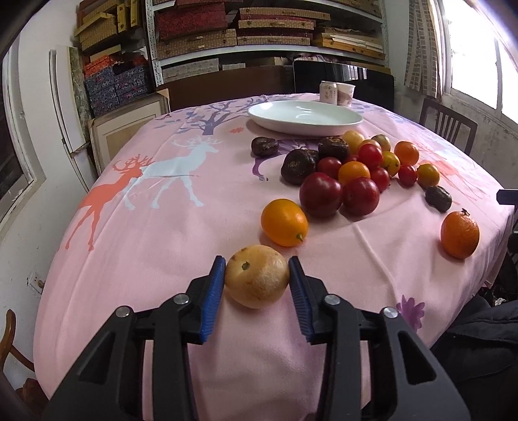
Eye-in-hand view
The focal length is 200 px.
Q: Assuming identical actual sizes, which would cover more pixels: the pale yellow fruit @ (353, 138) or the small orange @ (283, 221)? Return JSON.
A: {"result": "the small orange"}
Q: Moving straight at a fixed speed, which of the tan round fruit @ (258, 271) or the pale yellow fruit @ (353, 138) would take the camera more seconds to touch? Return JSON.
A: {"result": "the pale yellow fruit"}
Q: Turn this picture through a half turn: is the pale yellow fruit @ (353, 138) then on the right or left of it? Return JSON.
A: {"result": "left"}
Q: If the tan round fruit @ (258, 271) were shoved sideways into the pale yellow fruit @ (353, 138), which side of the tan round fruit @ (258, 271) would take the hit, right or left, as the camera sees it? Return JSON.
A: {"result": "right"}
